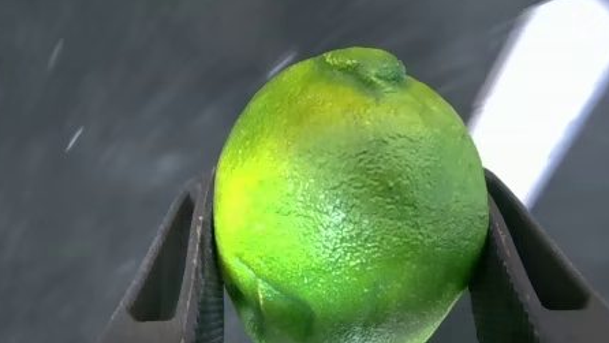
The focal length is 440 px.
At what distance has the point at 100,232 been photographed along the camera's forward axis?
0.168 m

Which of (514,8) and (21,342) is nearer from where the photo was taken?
(21,342)

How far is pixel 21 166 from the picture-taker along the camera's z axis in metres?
0.154

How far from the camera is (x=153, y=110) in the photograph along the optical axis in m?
0.162

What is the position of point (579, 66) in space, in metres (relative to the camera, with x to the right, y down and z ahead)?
(0.130, -0.049, 0.210)

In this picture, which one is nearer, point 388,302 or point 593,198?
point 388,302

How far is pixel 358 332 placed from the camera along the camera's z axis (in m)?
0.079

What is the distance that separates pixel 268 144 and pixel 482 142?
0.516 feet

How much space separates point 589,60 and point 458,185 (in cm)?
17.6

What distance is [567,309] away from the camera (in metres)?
0.074

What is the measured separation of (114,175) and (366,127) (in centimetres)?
12.1

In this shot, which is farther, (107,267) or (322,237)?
(107,267)

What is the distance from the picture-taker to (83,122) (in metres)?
0.156

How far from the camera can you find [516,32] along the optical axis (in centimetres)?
19.5

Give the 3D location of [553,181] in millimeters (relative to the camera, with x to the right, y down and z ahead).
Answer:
(128, 5, 227)

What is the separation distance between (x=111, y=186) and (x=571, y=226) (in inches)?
9.15

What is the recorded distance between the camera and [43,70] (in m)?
0.148

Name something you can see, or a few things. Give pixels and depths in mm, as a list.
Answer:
- green fruit [344, 115]: 76 mm
